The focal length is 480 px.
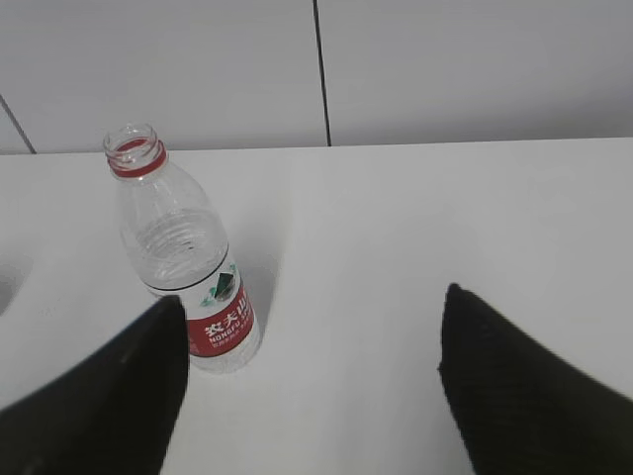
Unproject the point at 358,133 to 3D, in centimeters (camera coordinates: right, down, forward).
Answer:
(5.0, -10.8, 60.7)

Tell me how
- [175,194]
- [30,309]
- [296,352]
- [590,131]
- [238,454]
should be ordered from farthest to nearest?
[590,131], [30,309], [296,352], [238,454], [175,194]

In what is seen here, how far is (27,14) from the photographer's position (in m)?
0.52

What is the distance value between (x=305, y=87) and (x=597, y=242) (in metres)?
0.34

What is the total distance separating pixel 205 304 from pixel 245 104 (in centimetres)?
32.3

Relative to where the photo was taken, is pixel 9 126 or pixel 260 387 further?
pixel 9 126

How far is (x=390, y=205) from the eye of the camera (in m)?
0.52

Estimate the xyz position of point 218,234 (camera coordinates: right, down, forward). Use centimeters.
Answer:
(-6.7, 1.0, 32.1)

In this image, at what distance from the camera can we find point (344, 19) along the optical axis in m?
0.50

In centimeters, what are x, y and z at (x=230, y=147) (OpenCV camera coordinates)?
(-11.5, -9.4, 63.5)

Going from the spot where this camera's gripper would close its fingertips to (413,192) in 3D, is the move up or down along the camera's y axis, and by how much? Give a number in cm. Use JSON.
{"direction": "up", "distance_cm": 5.5}

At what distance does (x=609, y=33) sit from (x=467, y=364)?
52.5 cm

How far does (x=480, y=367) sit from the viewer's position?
96 millimetres

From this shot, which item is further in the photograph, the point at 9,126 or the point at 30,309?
the point at 9,126

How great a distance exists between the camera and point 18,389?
407mm

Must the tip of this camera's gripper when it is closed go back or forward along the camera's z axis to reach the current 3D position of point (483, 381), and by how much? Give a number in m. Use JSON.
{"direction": "back", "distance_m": 0.025}

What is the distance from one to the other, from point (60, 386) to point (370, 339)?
1.132 feet

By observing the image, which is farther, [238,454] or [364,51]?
[364,51]

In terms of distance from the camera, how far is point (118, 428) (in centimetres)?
8.2

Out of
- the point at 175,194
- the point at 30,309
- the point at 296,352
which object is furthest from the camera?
the point at 30,309

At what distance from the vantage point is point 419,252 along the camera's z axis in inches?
18.39

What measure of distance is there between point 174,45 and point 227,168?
0.15m

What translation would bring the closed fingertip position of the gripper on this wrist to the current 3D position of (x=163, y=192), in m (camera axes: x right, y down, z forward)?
(-0.089, -0.041, 0.163)

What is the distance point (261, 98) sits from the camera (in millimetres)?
577

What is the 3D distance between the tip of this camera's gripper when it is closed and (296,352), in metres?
0.30

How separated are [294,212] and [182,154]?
0.19m

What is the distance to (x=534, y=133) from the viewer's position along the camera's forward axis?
0.59 meters
